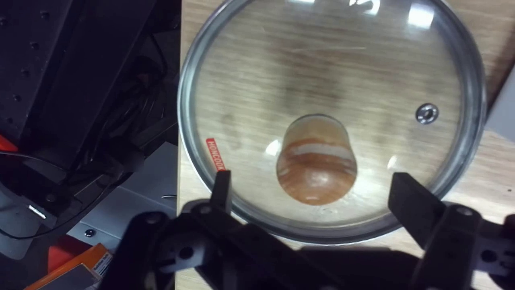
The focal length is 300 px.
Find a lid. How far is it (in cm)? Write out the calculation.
Pixel: (369, 63)
Edge pixels: (179, 121), (483, 121)
Size in the image = 483 − 179 = 304 px
Physical size ≈ 18.2 cm
Depth = focal length × physical size ÷ size in the image = 300 × 18.2 ÷ 304 = 18.0 cm
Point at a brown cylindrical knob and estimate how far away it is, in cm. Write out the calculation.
Pixel: (317, 168)
Edge pixels: (276, 171), (351, 149)
Size in the image = √((351 − 276)² + (171 − 149)²) = 78 px
Physical size ≈ 3.4 cm
Depth = focal length × physical size ÷ size in the image = 300 × 3.4 ÷ 78 = 13.1 cm
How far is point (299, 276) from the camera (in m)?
0.074
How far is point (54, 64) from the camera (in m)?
0.222
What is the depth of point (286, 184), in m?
0.125
